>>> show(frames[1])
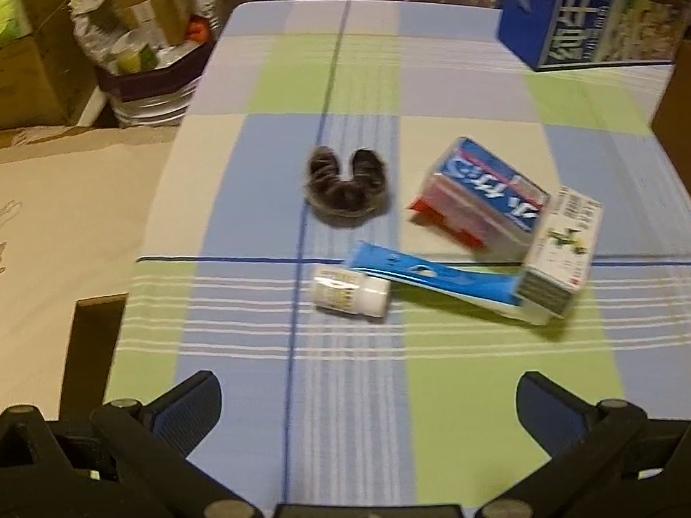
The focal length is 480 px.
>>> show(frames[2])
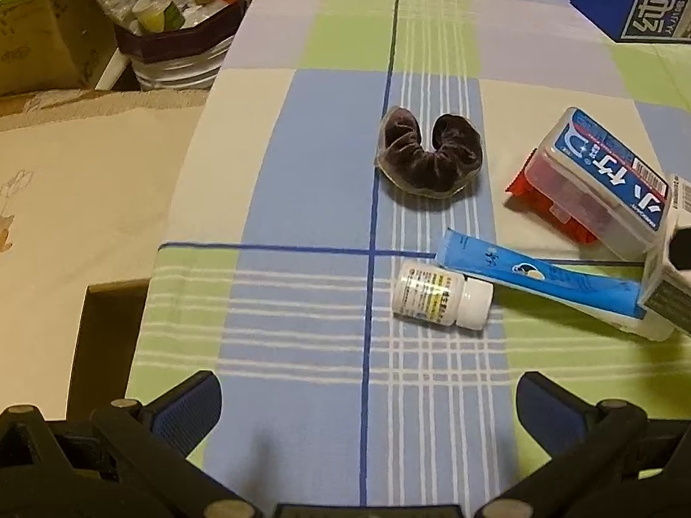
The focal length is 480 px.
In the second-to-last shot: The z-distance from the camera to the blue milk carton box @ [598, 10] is 0.450 m.
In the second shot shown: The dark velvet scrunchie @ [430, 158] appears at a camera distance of 0.258 m.
